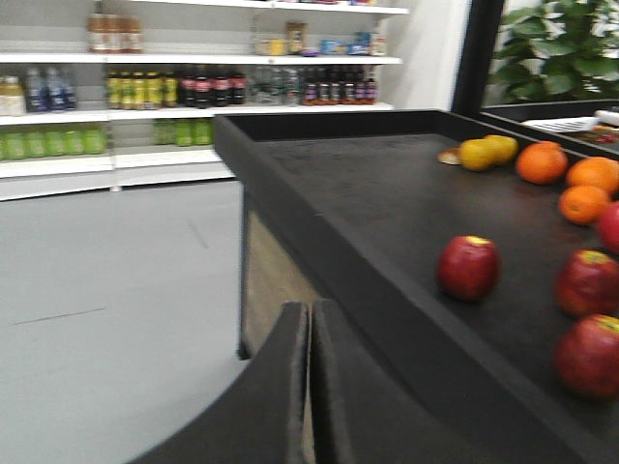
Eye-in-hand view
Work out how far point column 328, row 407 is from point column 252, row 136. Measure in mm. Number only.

1221

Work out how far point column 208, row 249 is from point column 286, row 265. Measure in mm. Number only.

1169

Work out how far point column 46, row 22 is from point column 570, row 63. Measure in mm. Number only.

2785

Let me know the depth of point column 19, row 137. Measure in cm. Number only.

255

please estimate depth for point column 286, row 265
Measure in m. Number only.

1.02

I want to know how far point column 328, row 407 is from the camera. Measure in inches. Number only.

3

